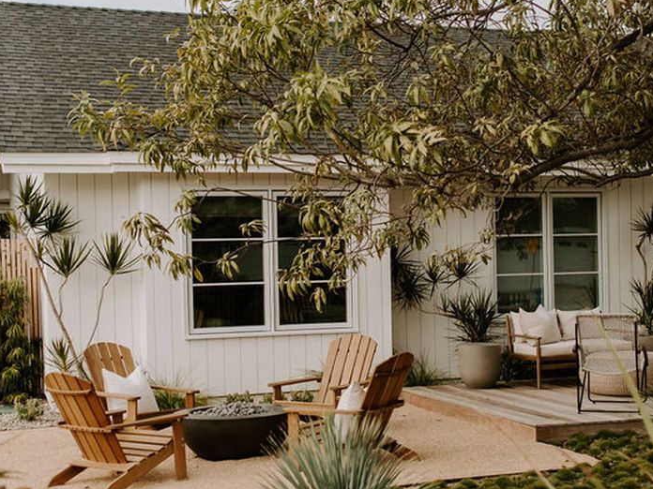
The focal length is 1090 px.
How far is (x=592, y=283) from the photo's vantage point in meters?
14.6

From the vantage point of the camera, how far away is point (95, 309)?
41.3ft

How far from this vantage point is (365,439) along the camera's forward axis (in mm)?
6344

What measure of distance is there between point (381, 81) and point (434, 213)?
141cm

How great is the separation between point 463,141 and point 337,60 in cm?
782

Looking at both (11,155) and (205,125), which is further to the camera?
(11,155)

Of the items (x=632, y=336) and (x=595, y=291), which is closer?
(x=632, y=336)

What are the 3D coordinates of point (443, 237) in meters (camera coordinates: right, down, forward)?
(1.50, -0.09, 13.92)

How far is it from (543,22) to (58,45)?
340 inches

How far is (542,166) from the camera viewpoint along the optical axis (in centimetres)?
780

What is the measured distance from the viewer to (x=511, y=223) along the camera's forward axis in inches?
371

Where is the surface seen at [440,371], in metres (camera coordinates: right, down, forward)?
(1.46, 1.63, 13.85)

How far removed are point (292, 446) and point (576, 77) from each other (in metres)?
3.53

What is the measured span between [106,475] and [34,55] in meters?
7.97

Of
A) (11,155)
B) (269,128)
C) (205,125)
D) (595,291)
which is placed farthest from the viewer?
(595,291)

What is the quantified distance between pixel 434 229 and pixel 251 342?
114 inches

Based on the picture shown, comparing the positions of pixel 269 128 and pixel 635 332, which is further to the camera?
pixel 635 332

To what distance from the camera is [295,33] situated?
23.4 ft

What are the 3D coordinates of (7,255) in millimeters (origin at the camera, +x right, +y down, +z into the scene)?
(-3796, 132, 13135)

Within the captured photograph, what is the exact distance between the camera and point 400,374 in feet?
27.7

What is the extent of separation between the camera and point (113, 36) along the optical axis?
15.9 m

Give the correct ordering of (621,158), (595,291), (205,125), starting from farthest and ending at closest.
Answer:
1. (595,291)
2. (621,158)
3. (205,125)

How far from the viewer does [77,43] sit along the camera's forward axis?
15507mm
